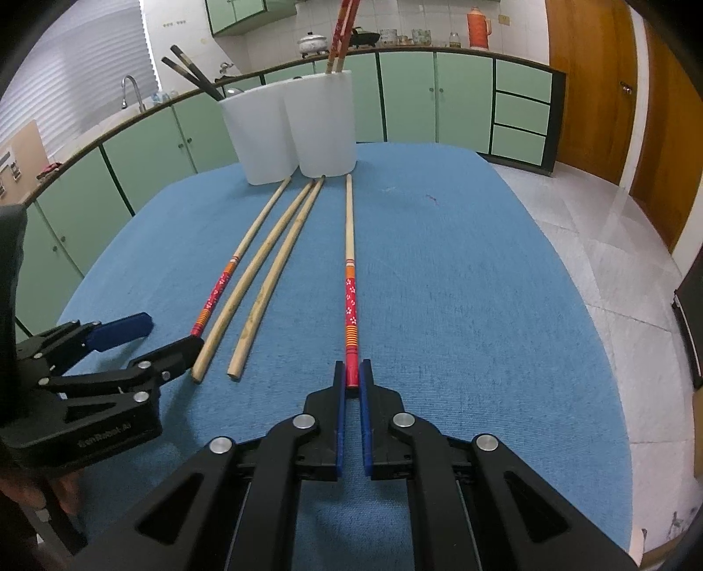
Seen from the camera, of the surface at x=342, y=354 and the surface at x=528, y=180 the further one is the surface at x=528, y=180.
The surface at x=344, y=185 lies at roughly 27cm from the camera.
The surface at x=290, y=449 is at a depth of 6cm.
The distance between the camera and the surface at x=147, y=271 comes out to 22cm.
